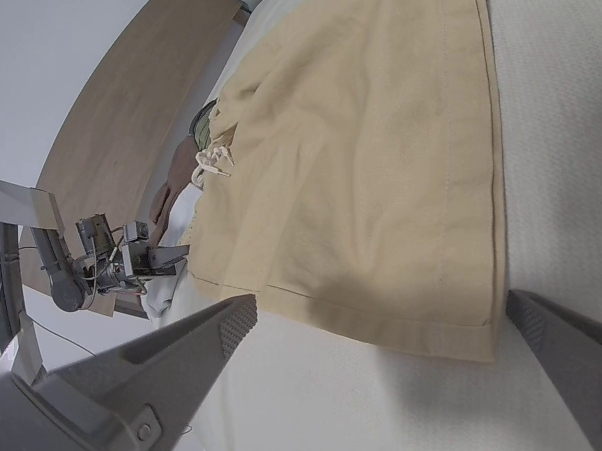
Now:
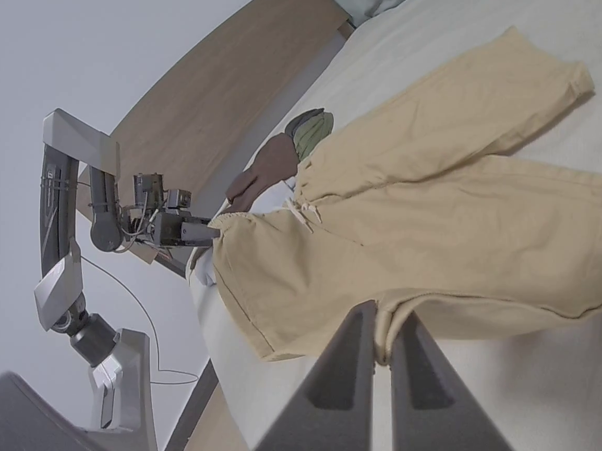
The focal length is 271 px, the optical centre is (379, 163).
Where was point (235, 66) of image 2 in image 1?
[134, 86]
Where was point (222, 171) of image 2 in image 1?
[151, 198]
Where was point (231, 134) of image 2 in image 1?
[148, 156]
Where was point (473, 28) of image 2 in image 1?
out of view
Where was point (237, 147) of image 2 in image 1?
[158, 168]
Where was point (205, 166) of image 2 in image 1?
[132, 198]
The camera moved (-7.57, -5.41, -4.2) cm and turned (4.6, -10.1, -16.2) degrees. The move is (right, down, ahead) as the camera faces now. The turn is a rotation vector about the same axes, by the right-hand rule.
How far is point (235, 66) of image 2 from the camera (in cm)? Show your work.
Same point in image 1: (134, 86)
Lens distortion: too large to triangulate
Estimated depth ~ 103.8 cm
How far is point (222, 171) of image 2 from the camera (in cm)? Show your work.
Same point in image 1: (151, 198)
Lens distortion: too large to triangulate
Estimated depth ~ 98.3 cm
